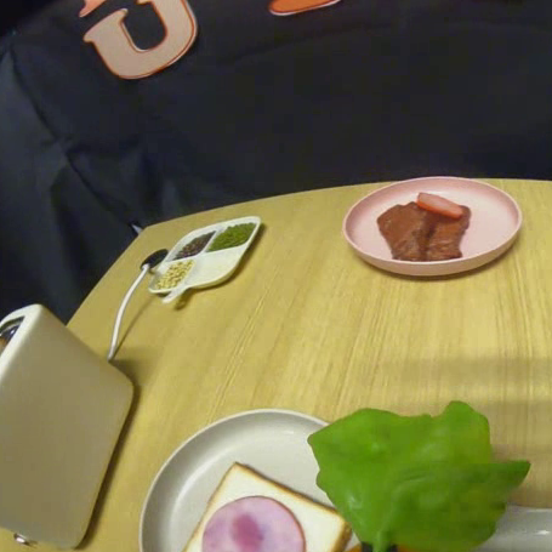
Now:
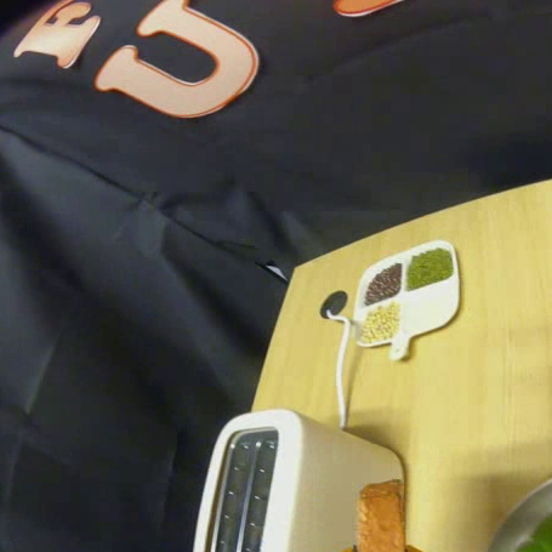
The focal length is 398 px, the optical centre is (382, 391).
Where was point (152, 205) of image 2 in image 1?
[61, 147]
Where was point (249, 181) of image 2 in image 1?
[144, 141]
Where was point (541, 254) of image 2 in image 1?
[330, 236]
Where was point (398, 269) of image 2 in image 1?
[211, 235]
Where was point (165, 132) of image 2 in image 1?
[103, 87]
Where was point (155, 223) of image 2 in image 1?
[57, 164]
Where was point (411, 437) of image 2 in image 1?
[153, 373]
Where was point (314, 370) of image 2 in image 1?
[110, 308]
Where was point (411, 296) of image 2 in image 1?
[206, 257]
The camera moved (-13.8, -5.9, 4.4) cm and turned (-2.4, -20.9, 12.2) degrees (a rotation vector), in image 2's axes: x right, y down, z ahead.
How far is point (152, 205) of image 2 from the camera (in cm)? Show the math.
In image 1: (61, 147)
Lens distortion: too large to triangulate
Estimated depth ≈ 72.7 cm
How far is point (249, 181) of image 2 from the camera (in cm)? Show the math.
In image 1: (144, 141)
Lens distortion: too large to triangulate
Estimated depth ≈ 72.3 cm
